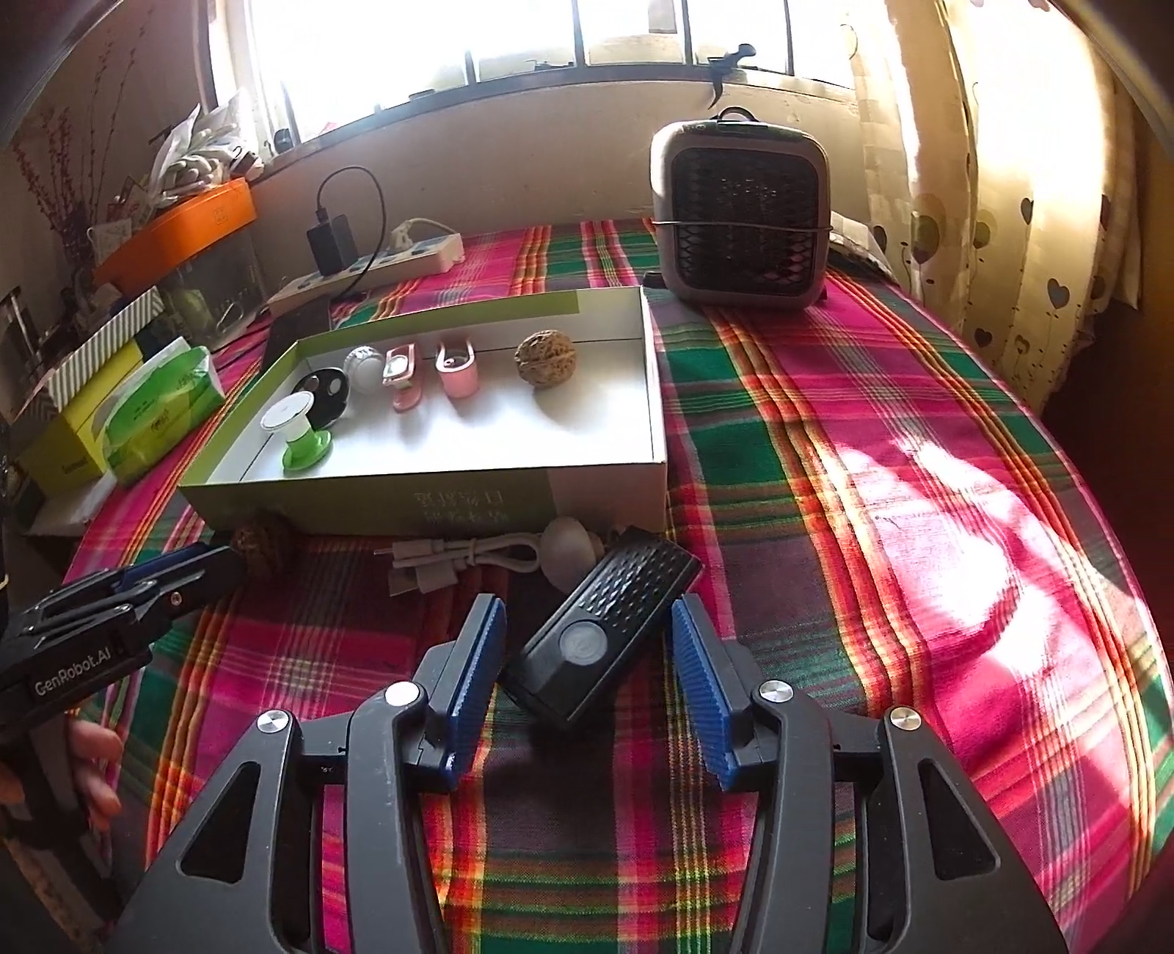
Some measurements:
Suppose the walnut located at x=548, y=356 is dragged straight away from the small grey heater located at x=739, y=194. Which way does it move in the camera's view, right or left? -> left
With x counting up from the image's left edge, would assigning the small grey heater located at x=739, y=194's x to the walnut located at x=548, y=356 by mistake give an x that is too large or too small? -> too large
